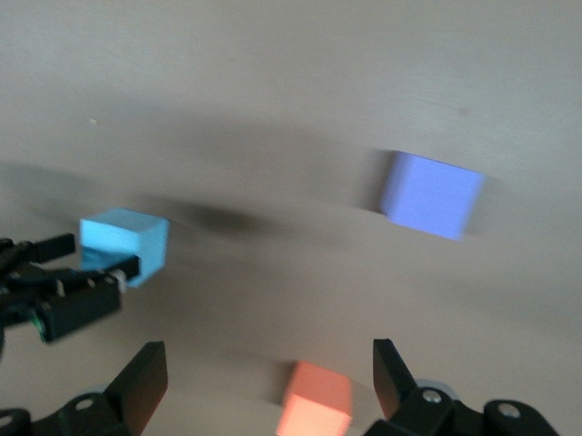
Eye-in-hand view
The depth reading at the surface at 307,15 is 0.322 m.
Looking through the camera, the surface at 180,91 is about 0.354 m away.
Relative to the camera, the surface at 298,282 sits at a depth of 0.397 m.
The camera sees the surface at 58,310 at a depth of 0.244 m.
